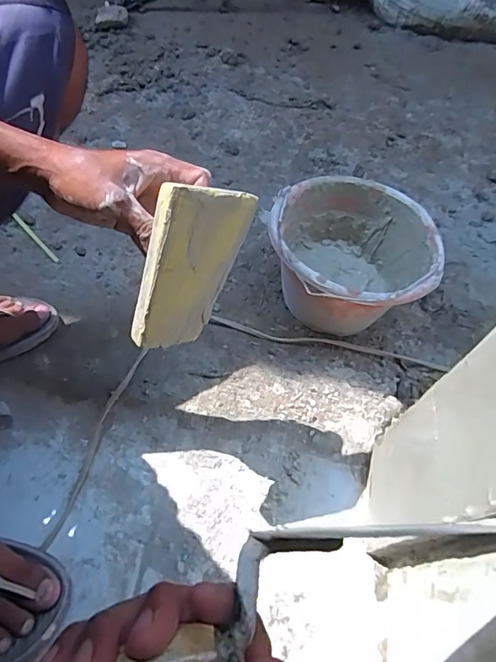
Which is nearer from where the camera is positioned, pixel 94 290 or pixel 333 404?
pixel 333 404

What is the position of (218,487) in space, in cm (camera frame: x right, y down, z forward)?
(-3.7, 17.6, 58.2)

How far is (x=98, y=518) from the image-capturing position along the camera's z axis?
1.827 feet

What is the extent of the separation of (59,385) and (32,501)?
0.454ft

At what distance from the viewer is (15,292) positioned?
0.720 m

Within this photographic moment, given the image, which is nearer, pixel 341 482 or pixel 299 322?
pixel 341 482

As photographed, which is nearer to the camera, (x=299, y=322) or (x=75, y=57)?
(x=75, y=57)

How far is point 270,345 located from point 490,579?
0.418 meters

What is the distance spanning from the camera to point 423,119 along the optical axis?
1028 mm

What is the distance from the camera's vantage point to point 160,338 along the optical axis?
40.3cm

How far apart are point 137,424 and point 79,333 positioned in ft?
0.583

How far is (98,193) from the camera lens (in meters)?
0.355

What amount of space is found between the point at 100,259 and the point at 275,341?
1.109 feet

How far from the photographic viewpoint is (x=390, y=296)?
612mm

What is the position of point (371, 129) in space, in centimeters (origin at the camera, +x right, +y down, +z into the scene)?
(27.0, -45.1, 100.8)

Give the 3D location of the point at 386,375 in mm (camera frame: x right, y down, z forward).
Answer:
(201, 58, 724)

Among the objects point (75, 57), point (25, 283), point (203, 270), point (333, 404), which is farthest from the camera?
point (25, 283)

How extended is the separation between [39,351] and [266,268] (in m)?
0.392

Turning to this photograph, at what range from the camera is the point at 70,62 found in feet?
1.402

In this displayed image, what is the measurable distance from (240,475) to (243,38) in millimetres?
1098

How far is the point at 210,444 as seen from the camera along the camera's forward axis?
606 millimetres

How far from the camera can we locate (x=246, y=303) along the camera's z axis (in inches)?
31.01

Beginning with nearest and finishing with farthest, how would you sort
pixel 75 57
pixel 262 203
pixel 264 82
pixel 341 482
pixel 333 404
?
pixel 75 57, pixel 341 482, pixel 333 404, pixel 262 203, pixel 264 82
